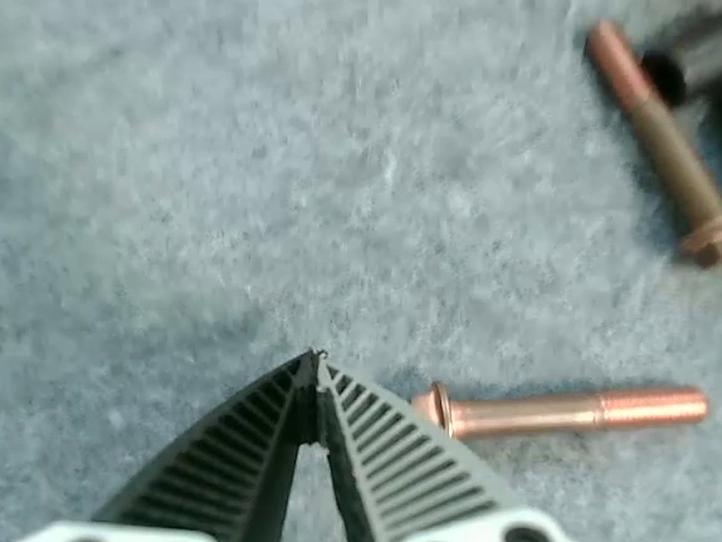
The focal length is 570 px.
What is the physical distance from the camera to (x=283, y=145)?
0.559 ft

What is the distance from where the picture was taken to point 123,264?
0.167 metres

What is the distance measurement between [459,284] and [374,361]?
0.105ft

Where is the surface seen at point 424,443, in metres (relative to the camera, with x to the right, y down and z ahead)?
(0.011, 0.030, 0.097)

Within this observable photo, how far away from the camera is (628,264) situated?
15.6 cm

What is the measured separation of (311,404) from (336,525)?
4.7cm

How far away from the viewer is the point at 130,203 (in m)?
0.171

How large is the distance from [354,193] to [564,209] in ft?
0.194

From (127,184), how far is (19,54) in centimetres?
6.1

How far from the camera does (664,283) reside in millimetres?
154

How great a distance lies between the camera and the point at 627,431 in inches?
5.83

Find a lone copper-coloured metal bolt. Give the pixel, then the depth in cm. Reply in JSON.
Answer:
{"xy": [565, 411], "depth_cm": 14.1}

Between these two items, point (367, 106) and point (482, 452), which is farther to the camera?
point (367, 106)

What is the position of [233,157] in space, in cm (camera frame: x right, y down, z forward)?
(-3.8, -3.4, 17.1)

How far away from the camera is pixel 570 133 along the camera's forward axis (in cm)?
16.4

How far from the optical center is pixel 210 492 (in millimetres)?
87

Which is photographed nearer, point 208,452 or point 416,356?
point 208,452
